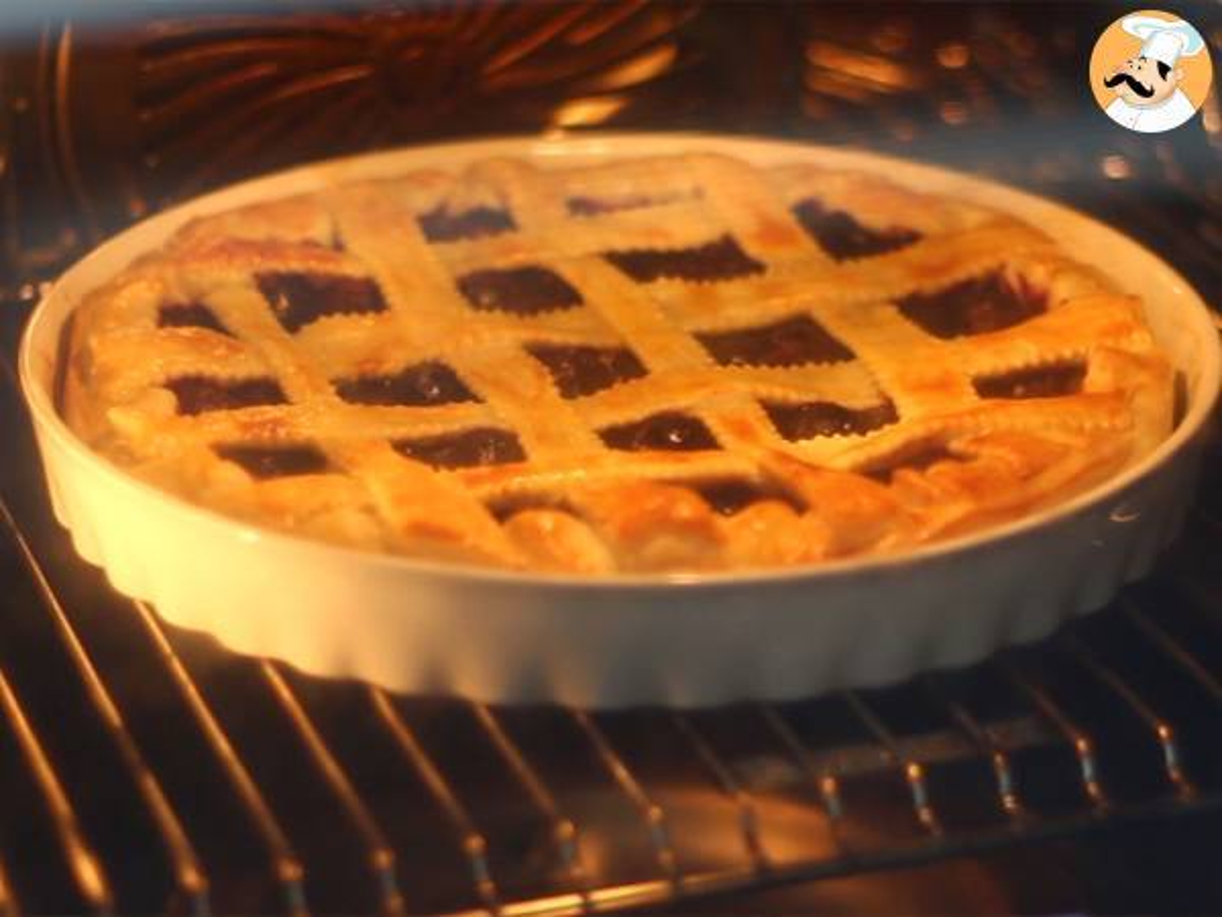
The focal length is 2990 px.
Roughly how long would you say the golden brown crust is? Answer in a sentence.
Measured along its longest side, the golden brown crust is about 0.255 m.

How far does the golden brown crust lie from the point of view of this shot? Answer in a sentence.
The estimated depth of the golden brown crust from the camera is 0.724 m.

